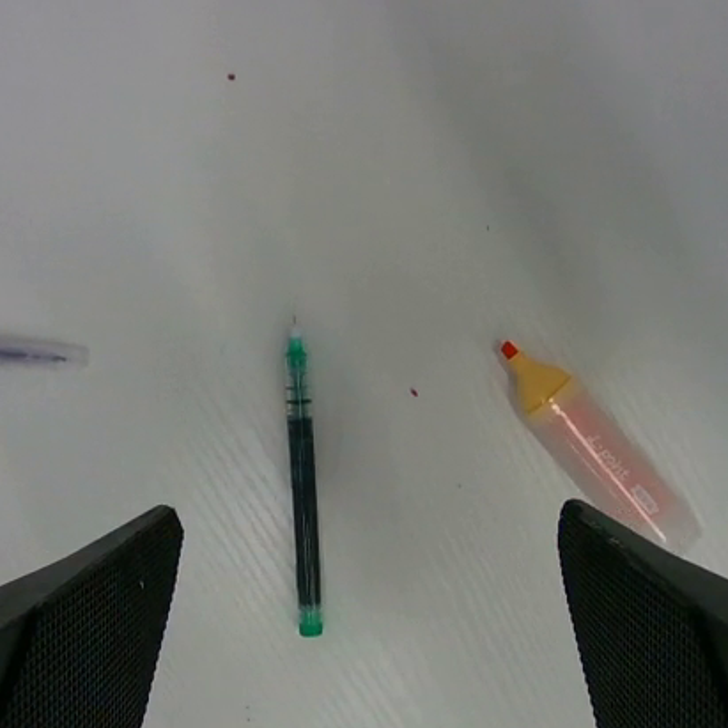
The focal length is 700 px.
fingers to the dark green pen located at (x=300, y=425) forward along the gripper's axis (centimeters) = 9
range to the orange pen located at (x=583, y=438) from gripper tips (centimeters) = 13
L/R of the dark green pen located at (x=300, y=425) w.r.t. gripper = left
